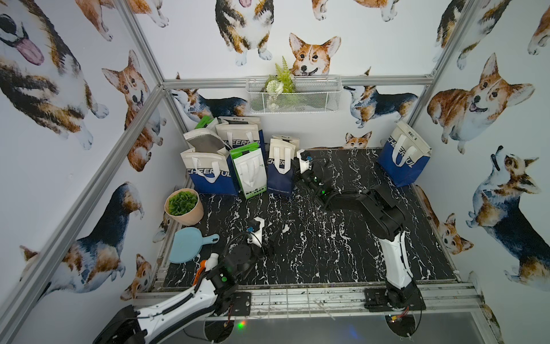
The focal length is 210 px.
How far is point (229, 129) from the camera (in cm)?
99.6
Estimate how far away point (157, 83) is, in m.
0.911
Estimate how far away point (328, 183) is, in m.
0.765
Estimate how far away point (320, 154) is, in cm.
123.1
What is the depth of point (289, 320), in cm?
73.6
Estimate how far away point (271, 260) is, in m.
0.849
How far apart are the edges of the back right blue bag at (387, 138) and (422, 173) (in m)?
0.232
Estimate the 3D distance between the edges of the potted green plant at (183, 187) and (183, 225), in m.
0.159
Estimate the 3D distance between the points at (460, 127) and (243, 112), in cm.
94.5
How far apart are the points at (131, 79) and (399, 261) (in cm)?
107.1
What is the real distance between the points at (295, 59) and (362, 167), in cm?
64.3
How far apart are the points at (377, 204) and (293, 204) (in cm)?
45.4
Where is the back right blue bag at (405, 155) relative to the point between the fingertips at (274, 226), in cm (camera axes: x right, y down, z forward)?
58.7, -27.6, 18.0
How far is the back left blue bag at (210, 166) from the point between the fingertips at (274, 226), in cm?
36.1
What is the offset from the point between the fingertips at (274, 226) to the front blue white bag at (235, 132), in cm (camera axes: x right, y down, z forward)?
-19.1, -38.2, 19.5
